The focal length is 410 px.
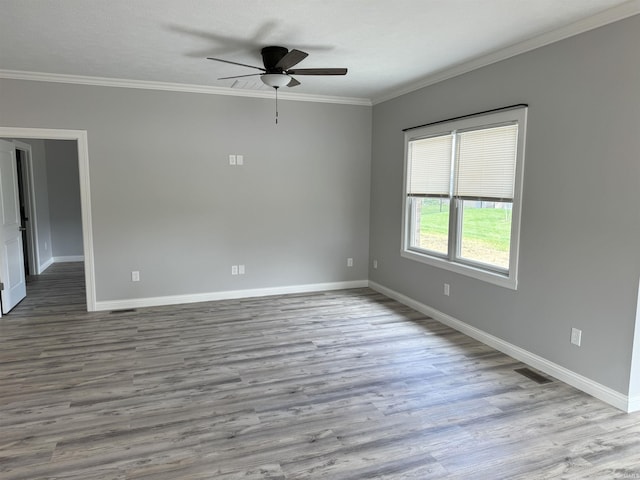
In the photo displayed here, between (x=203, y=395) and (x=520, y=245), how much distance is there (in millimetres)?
2902

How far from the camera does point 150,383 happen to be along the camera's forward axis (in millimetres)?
3197

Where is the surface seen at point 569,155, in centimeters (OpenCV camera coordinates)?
(191, -65, 312)

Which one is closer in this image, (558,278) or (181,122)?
(558,278)

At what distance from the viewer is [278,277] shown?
580cm

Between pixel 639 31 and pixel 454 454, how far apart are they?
9.59 ft

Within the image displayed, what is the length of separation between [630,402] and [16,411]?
4.19 metres

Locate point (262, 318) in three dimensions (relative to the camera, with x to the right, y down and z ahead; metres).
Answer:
(-0.67, 0.92, 4.78)

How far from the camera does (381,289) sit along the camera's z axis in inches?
234

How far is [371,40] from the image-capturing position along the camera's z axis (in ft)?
11.2

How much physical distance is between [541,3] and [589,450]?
2811mm

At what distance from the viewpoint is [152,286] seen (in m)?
5.23

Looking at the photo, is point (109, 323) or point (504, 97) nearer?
point (504, 97)

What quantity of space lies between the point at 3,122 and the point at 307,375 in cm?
429

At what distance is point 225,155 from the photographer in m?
5.34

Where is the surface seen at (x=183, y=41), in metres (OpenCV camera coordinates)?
(-1.16, -1.68, 3.45)

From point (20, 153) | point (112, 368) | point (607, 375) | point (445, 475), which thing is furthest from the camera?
point (20, 153)

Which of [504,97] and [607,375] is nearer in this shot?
[607,375]

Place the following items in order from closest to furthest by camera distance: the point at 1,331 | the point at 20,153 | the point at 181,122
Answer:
the point at 1,331 → the point at 181,122 → the point at 20,153

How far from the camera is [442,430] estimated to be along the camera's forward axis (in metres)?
2.60

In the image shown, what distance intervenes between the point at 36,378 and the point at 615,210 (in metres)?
4.52

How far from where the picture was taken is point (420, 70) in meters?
4.32

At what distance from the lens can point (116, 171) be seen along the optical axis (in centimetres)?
491
